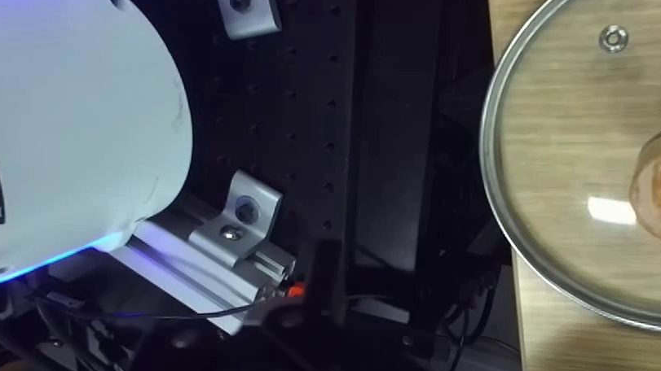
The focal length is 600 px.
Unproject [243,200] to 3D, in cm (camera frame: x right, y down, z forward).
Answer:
(-5.5, 1.0, 39.3)

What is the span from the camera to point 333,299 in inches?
4.99

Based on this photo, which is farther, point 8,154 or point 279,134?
point 279,134

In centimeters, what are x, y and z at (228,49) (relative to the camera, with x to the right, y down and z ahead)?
(-5.9, -8.1, 36.4)

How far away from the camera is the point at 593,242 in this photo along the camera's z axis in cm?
28.2

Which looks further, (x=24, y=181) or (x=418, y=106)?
(x=418, y=106)

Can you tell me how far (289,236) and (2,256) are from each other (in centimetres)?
16.0

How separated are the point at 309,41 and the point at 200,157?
120 millimetres

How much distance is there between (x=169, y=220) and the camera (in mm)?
395

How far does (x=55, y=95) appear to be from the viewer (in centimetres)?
28.7

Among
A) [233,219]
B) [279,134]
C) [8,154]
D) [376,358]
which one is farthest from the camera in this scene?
[233,219]

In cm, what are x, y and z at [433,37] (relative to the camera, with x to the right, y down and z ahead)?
(5.4, -7.9, 31.3)

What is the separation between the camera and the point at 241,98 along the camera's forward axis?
1.226ft

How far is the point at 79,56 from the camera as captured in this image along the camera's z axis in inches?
11.70

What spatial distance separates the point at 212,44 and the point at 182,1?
0.029 meters

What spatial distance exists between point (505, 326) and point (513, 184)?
101mm

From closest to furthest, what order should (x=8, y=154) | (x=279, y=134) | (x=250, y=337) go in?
(x=250, y=337)
(x=8, y=154)
(x=279, y=134)

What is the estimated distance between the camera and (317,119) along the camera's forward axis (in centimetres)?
35.4

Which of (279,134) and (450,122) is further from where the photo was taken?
(279,134)

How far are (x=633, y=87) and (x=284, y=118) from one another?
0.196 m

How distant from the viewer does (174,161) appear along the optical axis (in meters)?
0.340

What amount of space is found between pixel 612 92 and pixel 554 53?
0.031 metres

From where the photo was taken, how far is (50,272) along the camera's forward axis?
555 millimetres
